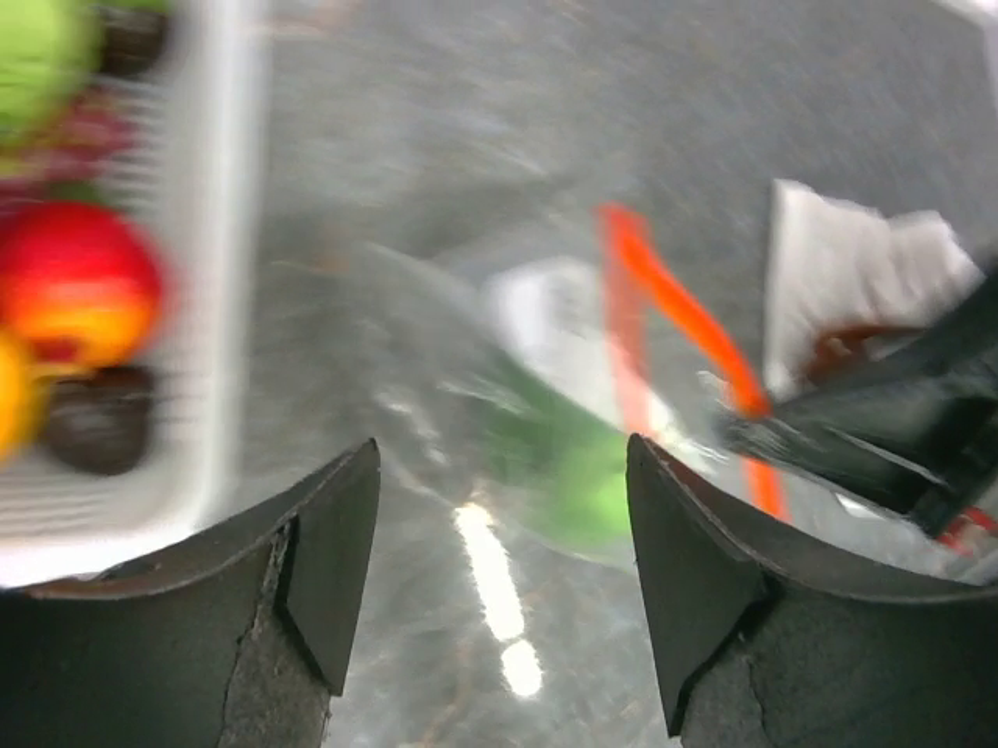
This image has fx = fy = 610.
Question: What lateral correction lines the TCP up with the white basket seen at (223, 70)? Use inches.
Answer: left: 4.9 inches

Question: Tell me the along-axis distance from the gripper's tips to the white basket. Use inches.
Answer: 7.6 inches

